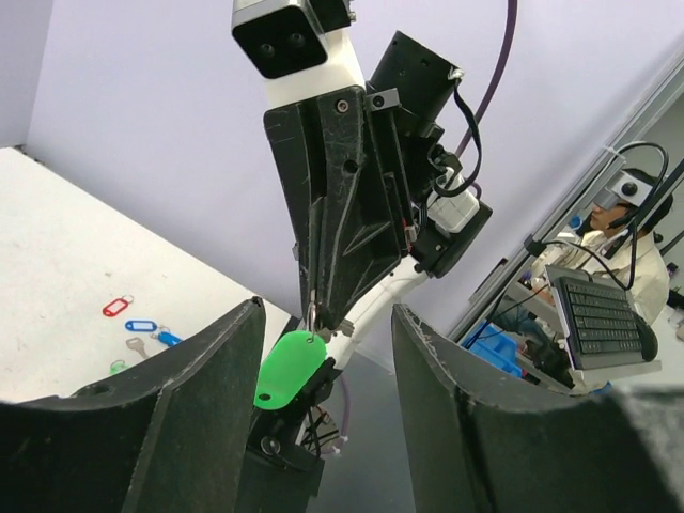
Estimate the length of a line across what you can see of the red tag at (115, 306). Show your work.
True size: about 4.2 cm
Endpoints: (105, 315), (125, 299)
Apparent size = sqrt((125 - 105)^2 + (315 - 299)^2) = 26 px
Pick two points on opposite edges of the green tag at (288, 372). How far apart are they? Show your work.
True size: about 2.0 cm
Endpoints: (268, 355), (304, 385)
Apparent size = sqrt((304 - 268)^2 + (385 - 355)^2) = 47 px
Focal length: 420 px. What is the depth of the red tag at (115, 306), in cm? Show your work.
Distance from the camera = focal length * true size / apparent size = 420 * 4.2 / 26 = 67.8 cm
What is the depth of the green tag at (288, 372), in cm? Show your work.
Distance from the camera = focal length * true size / apparent size = 420 * 2.0 / 47 = 17.9 cm
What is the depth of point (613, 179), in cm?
70.5
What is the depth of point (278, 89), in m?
0.24
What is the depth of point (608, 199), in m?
0.71
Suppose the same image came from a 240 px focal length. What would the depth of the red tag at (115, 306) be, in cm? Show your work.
Distance from the camera = focal length * true size / apparent size = 240 * 4.2 / 26 = 38.8 cm
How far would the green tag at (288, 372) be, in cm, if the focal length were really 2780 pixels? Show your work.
Distance from the camera = focal length * true size / apparent size = 2780 * 2.0 / 47 = 118.3 cm
